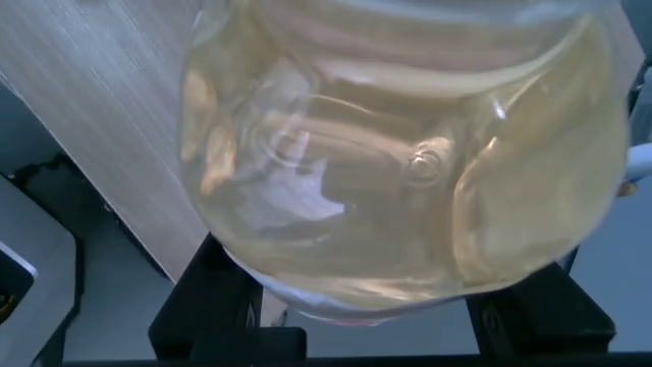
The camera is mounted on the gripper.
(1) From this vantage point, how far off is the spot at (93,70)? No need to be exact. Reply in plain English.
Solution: Maybe 34 cm.
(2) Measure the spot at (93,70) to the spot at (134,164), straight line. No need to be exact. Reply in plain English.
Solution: 11 cm or so.
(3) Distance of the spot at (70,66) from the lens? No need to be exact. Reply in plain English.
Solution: Approximately 33 cm.
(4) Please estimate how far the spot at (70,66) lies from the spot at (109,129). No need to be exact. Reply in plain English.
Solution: It comes to 7 cm.
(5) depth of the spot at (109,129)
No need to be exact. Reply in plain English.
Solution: I'd say 34 cm.
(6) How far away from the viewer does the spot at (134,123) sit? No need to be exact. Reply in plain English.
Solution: About 35 cm from the camera.
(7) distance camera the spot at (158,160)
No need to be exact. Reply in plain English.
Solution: Its depth is about 35 cm.
